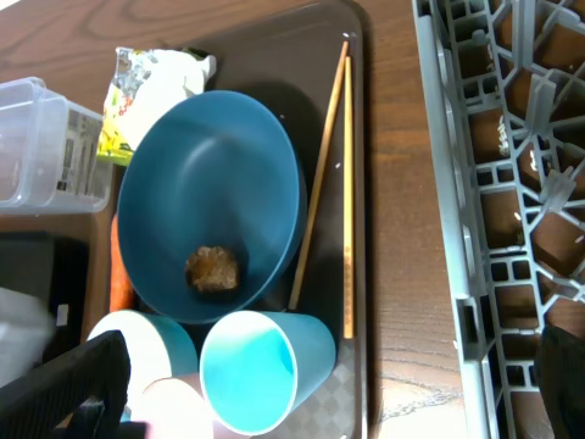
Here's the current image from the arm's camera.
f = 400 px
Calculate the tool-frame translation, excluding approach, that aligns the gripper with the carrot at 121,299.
Left by 22.2 cm and down by 17.4 cm.
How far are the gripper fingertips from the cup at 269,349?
24.1 cm.
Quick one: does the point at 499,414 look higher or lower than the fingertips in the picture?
Lower.
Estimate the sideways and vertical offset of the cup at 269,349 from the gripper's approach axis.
Left by 5.4 cm and down by 15.8 cm.
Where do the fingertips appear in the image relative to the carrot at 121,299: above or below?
Below.
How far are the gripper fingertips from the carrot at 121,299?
38.4 cm.
